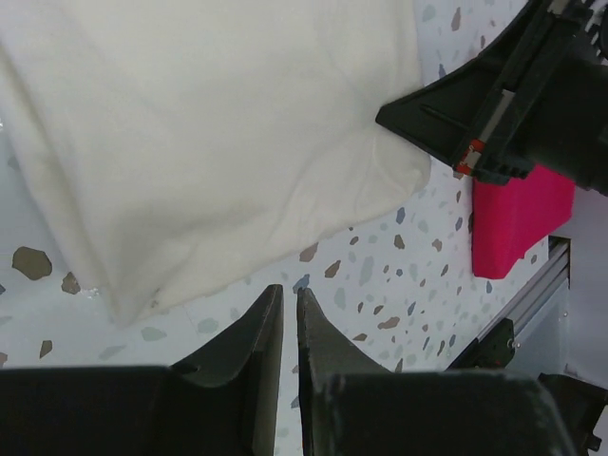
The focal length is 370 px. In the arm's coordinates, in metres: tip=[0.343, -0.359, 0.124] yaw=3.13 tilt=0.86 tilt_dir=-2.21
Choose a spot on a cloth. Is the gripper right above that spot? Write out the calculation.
Cloth: at (195, 138)
Where the gripper would land: (199, 243)
Gap right in the picture ≈ -0.002 m
Gap up in the picture ≈ 0.065 m
Picture right, in the arm's axes = (cos(yaw), sin(yaw)) = (cos(3.13), sin(3.13)) = (-1.000, 0.012)
Picture up, in the arm's axes = (-sin(yaw), cos(yaw)) = (-0.012, -1.000)
Move = gap right × picture right + gap up × picture up = -0.002 × (-1.000, 0.012) + 0.065 × (-0.012, -1.000) = (0.001, -0.065) m
Target = tip + move = (0.343, -0.359) + (0.001, -0.065) = (0.344, -0.424) m
Distance to move = √(0.001² + (-0.065)²) = 0.065 m
Lined up (within 0.02 m)? 0.065 ≥ 0.02, so no
